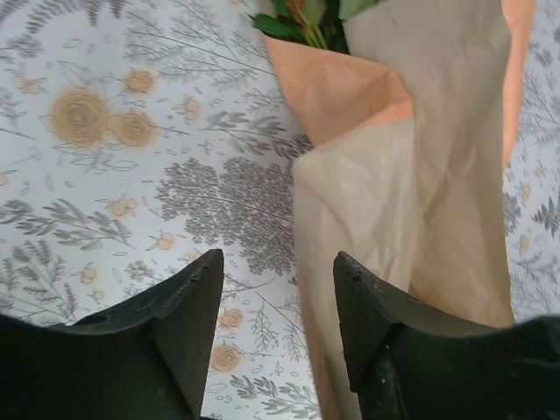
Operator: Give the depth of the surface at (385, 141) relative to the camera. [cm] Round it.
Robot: 22cm.
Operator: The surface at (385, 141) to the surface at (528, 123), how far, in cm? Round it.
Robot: 25cm.
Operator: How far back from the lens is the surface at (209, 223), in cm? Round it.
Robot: 30cm.
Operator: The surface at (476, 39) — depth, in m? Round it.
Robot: 0.19m.
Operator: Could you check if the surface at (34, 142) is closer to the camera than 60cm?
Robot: Yes.
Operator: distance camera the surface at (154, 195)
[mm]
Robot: 291mm.
